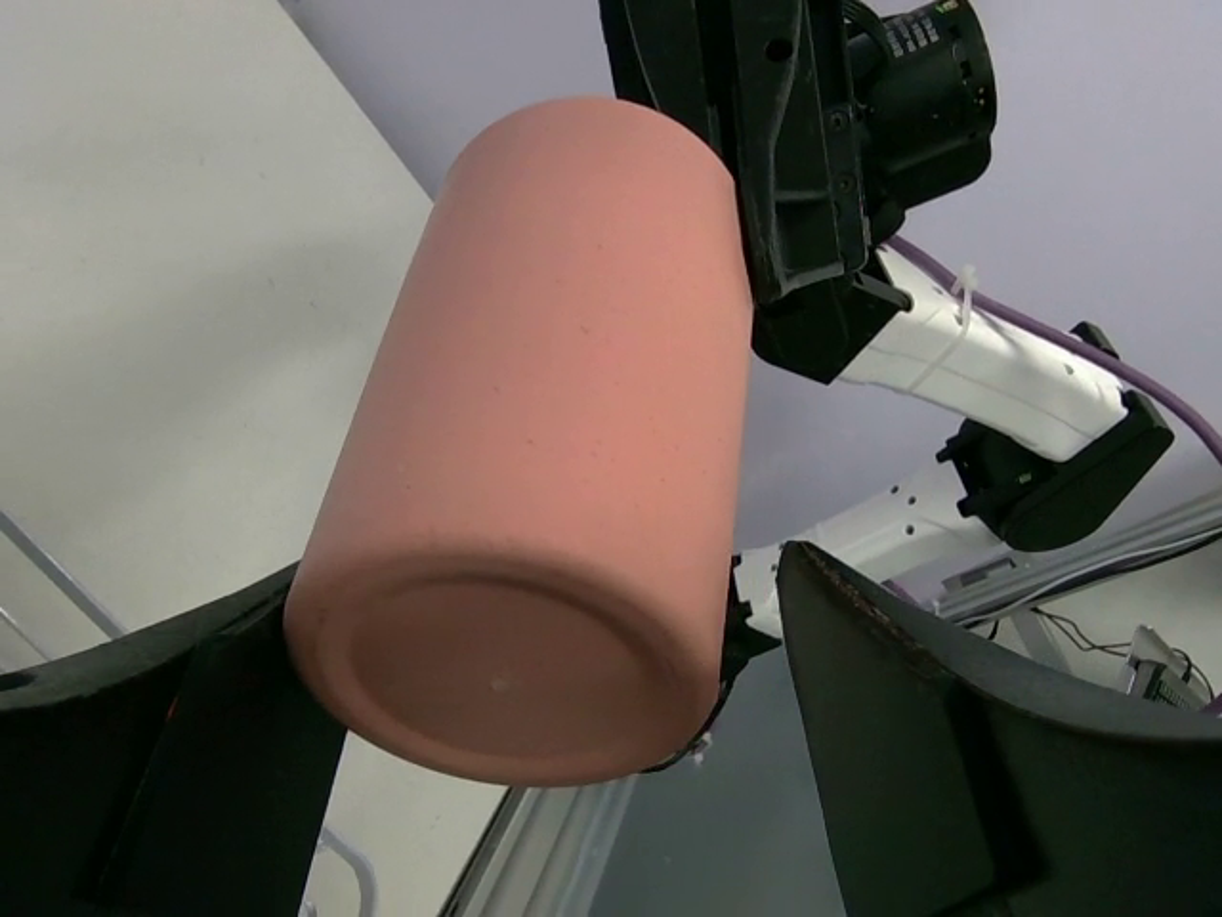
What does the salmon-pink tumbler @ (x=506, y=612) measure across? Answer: 6.0 cm.
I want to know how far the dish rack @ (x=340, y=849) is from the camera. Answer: 41.3 cm.
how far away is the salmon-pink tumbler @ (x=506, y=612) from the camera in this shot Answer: 9.3 cm.
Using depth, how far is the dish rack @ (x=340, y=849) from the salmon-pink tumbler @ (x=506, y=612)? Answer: 40.0 cm.
